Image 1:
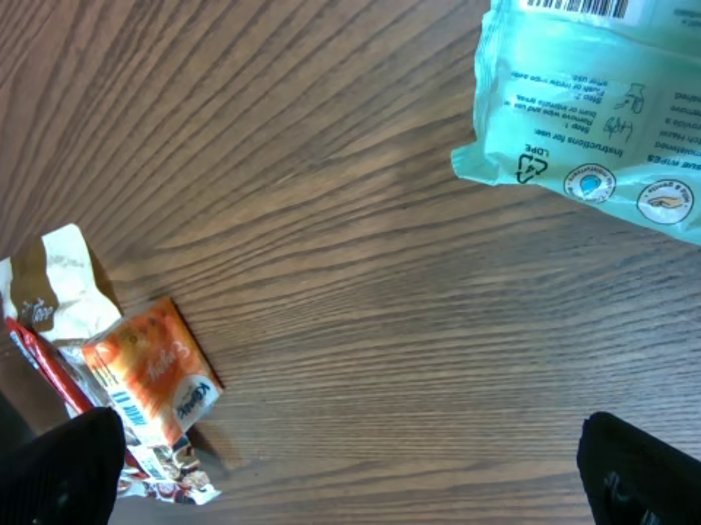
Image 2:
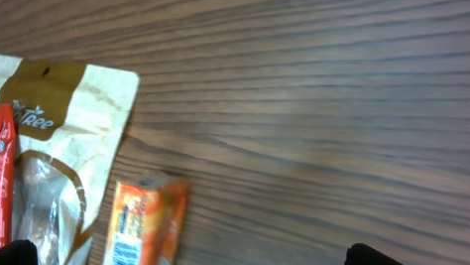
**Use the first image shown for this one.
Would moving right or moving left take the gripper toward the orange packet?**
left

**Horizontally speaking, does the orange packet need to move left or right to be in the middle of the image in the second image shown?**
right

